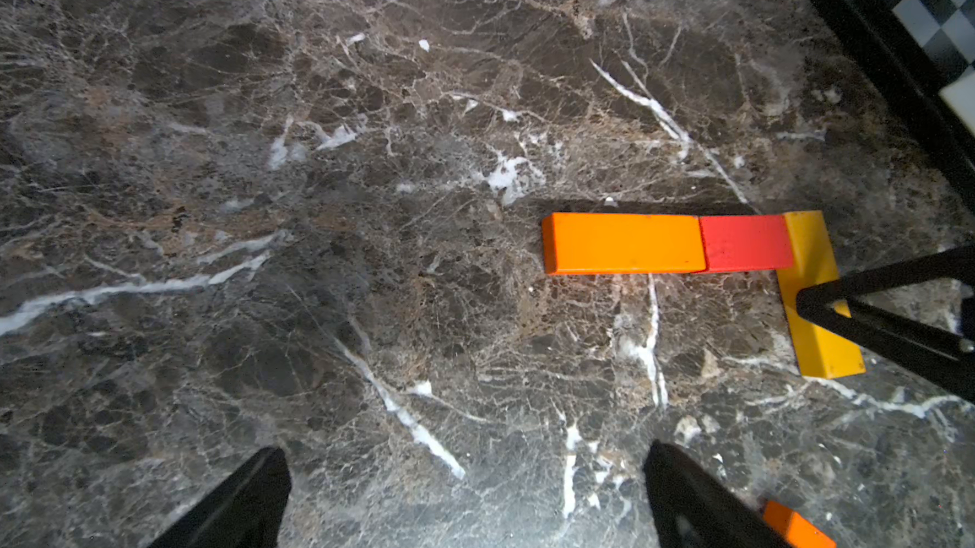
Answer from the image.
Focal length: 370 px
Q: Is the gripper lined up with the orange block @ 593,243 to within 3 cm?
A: No
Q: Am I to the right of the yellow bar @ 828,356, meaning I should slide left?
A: No
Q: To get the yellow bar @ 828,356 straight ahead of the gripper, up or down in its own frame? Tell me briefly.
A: Move the gripper down.
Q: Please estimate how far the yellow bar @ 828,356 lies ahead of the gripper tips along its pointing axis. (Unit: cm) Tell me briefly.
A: About 9.8 cm, forward only.
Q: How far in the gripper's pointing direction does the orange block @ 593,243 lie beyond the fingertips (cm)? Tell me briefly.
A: 11.1 cm along the approach axis.
